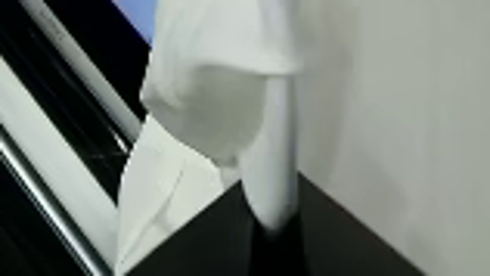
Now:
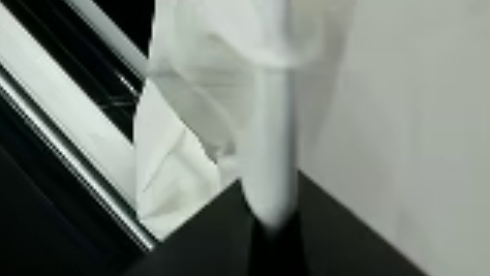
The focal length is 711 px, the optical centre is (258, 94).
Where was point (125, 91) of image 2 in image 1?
[113, 150]
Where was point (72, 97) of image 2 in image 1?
[60, 152]
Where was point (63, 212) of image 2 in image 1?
[38, 269]
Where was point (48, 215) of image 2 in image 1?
[22, 271]
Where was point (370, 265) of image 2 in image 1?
on the gripper
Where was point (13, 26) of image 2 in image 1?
[9, 76]
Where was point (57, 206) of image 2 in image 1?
[33, 262]
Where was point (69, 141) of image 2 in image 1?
[52, 196]
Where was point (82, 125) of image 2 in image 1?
[66, 181]
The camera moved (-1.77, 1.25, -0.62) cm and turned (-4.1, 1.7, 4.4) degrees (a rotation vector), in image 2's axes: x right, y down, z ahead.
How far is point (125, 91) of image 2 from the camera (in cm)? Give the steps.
Same point in image 1: (113, 150)
Lens distortion: small
Corrected for the turn = (113, 150) rotated by (4.1, -1.7, -4.4) degrees = (94, 111)
Parallax in x = 94 - 125 = -31 px
Pixels from centre = 94 - 258 = -164 px
Depth = (focal length * move right - pixels from centre * move ahead) / parallax = (711 * (-1.77) - (-164) * (-0.62)) / (-31) = (-1258.47 - 101.68) / (-31) = -1360.15 / (-31) = 43.9 cm
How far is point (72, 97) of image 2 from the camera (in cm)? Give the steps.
Same point in image 1: (60, 152)
Lens distortion: small
Corrected for the turn = (60, 152) rotated by (4.1, -1.7, -4.4) degrees = (41, 117)
Parallax in x = 41 - 72 = -31 px
Pixels from centre = 41 - 258 = -217 px
Depth = (focal length * move right - pixels from centre * move ahead) / parallax = (711 * (-1.77) - (-217) * (-0.62)) / (-31) = (-1258.47 - 134.54) / (-31) = -1393.01 / (-31) = 44.9 cm
